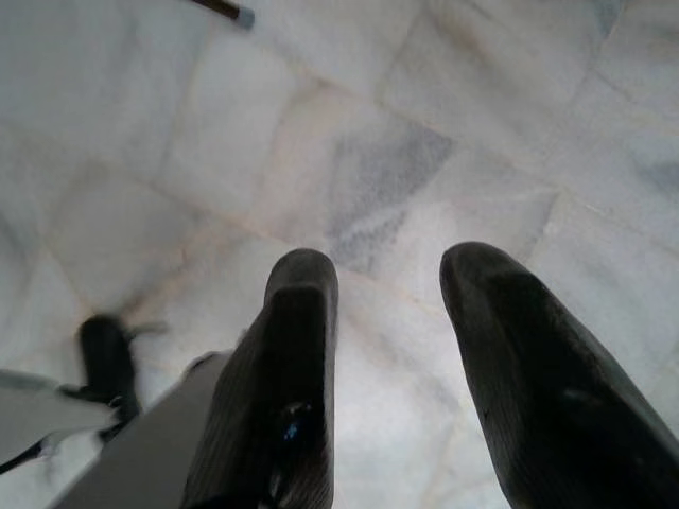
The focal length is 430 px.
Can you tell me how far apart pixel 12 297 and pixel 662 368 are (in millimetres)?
990

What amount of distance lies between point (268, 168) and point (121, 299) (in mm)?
291

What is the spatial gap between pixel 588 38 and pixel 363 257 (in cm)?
50.9

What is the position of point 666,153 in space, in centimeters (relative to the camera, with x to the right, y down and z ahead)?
(52.5, -15.3, 67.0)

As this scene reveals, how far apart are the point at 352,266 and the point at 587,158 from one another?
16.07 inches

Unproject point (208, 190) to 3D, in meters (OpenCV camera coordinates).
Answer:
(-0.193, -0.088, 0.631)

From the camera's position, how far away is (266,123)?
0.643 metres

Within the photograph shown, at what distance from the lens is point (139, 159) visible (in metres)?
0.631

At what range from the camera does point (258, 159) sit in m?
0.637

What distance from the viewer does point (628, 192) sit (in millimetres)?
664

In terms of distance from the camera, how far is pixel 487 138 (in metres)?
0.654

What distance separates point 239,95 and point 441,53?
324 mm

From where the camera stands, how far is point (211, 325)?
0.626 meters

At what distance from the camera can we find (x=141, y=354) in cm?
62.1

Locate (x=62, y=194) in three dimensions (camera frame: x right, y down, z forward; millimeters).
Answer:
(-406, -81, 621)

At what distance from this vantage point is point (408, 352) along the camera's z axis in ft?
2.090

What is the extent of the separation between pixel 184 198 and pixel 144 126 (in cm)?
12.6

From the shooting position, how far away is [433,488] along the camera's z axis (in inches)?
24.94
